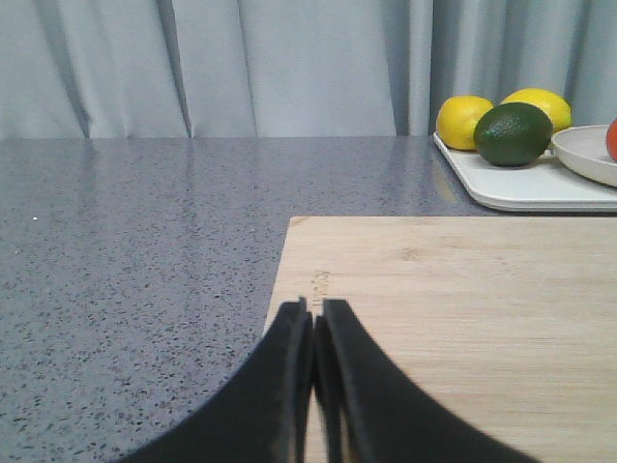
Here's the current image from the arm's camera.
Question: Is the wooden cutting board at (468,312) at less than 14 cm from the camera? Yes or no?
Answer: no

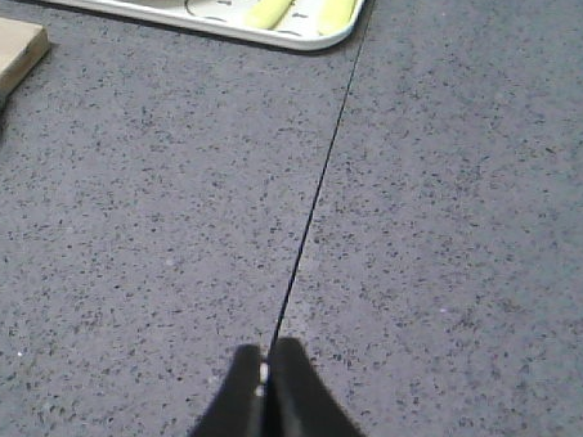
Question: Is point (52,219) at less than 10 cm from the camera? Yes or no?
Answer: no

